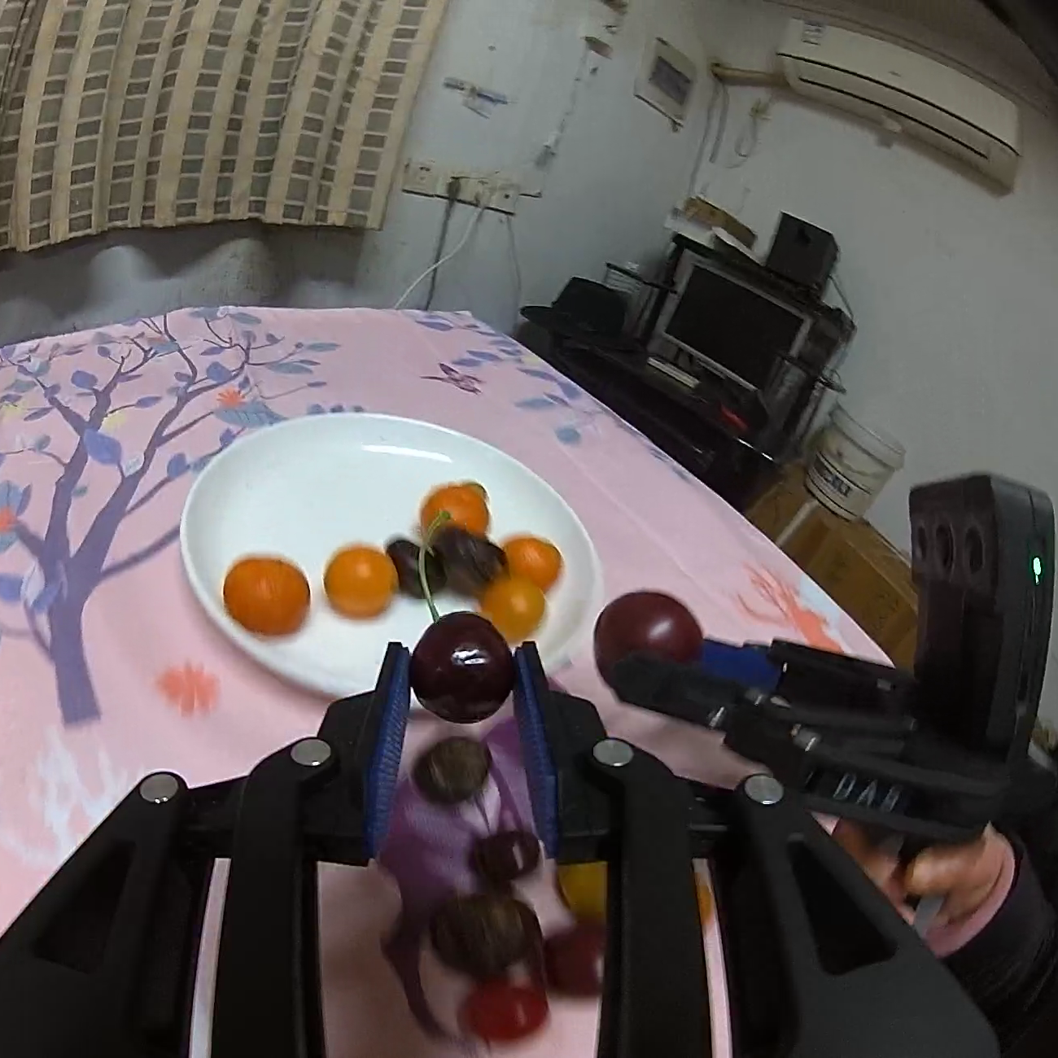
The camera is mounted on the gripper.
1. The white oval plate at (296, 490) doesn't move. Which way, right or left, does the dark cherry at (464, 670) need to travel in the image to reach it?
left
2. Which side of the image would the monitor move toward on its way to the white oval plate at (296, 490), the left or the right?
left
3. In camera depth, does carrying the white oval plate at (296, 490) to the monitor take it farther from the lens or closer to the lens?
farther
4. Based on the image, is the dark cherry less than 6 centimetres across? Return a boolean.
true
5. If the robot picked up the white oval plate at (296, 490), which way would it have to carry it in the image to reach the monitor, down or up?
up
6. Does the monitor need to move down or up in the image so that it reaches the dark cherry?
down
